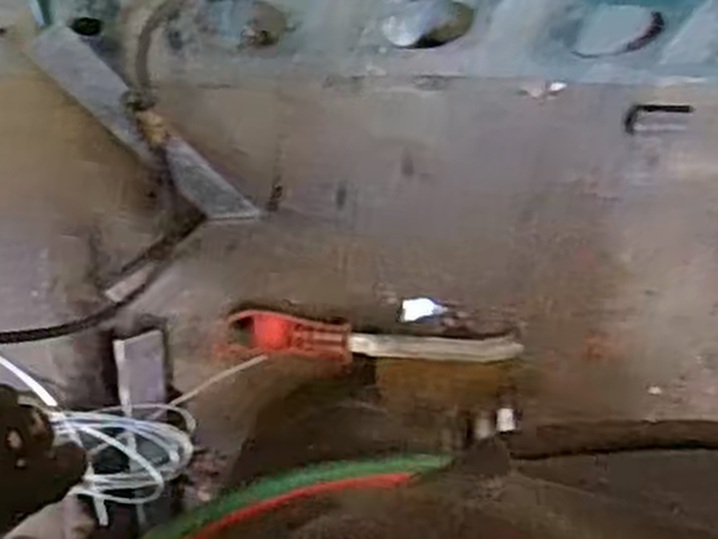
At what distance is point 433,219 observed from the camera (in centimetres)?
66.1

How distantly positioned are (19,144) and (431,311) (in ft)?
1.027

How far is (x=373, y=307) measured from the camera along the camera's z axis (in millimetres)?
698

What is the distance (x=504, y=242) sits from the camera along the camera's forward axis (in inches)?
26.63

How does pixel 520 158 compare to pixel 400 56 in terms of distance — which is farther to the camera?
pixel 520 158

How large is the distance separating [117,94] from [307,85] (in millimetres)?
112

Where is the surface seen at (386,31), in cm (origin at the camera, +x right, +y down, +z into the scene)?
(1.5, -13.3, 53.1)

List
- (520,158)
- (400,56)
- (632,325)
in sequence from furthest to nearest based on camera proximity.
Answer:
(632,325) → (520,158) → (400,56)

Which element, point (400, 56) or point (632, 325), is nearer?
point (400, 56)

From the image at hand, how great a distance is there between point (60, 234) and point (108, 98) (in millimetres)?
122

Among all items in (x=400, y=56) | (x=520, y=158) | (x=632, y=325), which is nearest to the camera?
(x=400, y=56)

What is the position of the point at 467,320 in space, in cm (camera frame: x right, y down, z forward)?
(7.6, 3.5, 71.5)

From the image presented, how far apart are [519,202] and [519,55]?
13.3cm

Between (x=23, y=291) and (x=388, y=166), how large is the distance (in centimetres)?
25.2

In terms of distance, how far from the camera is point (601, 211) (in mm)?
658

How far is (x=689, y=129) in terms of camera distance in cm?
61.2

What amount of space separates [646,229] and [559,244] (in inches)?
2.23

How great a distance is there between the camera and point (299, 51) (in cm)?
53.5

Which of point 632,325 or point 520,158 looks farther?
point 632,325

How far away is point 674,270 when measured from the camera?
69.5 cm

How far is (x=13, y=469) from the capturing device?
489 mm

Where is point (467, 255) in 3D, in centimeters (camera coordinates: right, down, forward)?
(7.3, -1.1, 68.3)

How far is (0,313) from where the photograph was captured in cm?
60.7
